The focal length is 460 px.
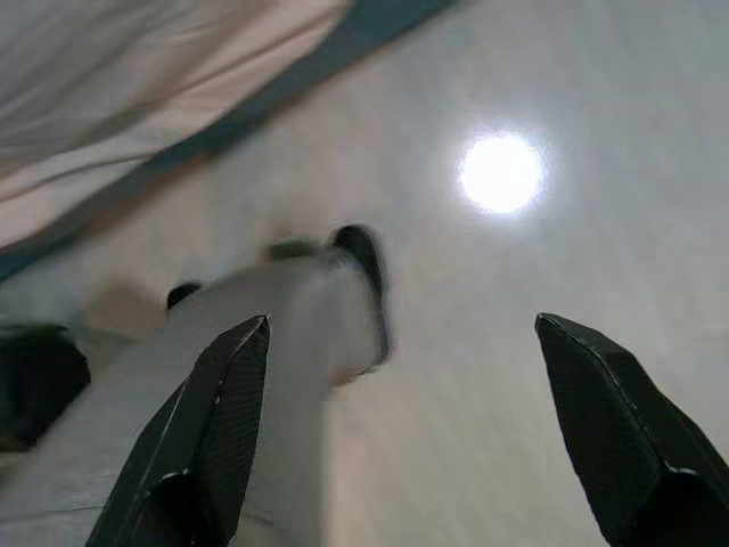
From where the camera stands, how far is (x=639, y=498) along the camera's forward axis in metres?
0.072

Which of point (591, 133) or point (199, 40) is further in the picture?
point (591, 133)

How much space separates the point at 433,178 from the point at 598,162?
0.198 meters

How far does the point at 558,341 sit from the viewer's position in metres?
0.102

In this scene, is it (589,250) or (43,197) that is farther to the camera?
(589,250)

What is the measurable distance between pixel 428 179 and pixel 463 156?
4.9 cm

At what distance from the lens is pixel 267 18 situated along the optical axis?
30.0 cm

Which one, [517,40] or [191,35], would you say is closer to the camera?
[191,35]

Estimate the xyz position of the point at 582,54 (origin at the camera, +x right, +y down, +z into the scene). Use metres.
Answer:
(0.253, -0.250, 0.539)

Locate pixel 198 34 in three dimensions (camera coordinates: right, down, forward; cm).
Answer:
(-10.2, -14.2, 28.1)

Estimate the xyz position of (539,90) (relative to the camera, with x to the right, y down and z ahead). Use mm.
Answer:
(206, -211, 548)

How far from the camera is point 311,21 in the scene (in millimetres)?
332

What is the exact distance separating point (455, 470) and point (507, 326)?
20.7 cm

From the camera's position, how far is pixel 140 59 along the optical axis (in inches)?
11.01

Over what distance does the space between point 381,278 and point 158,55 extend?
373mm

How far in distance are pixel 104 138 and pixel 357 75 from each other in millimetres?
313

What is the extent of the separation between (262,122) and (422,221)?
235mm

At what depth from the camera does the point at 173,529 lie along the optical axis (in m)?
0.070

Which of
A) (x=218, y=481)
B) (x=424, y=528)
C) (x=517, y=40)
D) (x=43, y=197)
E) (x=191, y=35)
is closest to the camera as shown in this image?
(x=218, y=481)

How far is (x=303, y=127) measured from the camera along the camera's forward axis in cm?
57.5

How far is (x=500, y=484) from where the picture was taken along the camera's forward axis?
2.011 feet

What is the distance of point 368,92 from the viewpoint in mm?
563

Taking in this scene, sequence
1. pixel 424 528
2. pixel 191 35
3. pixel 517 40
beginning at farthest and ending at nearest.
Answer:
pixel 424 528 → pixel 517 40 → pixel 191 35
